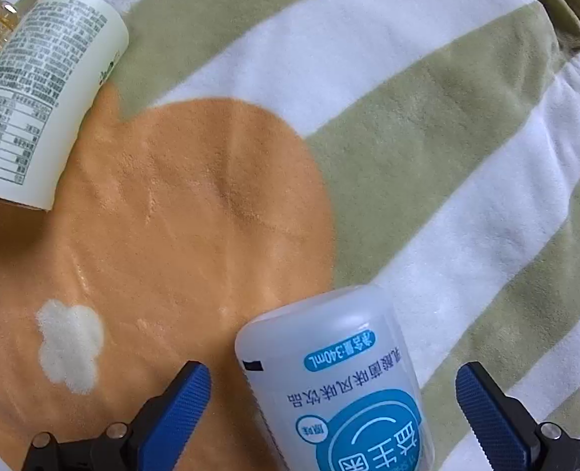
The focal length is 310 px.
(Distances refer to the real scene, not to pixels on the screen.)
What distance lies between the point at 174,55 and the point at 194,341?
13.3 cm

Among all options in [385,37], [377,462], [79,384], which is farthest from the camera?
[385,37]

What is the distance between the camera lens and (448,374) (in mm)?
141

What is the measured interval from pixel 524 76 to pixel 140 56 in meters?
0.236

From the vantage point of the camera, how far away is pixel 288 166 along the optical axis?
0.134 meters

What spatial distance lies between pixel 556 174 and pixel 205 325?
9.15 inches

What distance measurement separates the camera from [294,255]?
13.3cm

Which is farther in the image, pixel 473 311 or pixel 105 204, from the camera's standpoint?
pixel 473 311

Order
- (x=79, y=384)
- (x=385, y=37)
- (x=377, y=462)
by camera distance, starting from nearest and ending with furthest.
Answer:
(x=377, y=462) < (x=79, y=384) < (x=385, y=37)

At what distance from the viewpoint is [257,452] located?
0.120 m

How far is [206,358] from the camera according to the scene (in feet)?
0.403

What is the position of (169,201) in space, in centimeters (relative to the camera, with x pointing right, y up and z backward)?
(-5.2, 1.6, -12.6)

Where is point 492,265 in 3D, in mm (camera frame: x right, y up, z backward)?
(113, -14, -145)

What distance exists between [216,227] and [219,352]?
0.054 meters

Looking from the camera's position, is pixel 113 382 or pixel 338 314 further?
pixel 113 382

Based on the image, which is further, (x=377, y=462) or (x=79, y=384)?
(x=79, y=384)

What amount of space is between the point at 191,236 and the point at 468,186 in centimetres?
14.0

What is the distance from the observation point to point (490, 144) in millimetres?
147

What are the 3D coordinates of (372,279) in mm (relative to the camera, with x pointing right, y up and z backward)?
(38, -20, -137)

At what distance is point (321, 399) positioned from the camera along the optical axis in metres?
0.088

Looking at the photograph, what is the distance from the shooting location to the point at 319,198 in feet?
0.445

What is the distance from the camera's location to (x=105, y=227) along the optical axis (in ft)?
0.394

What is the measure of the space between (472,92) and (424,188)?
77 mm
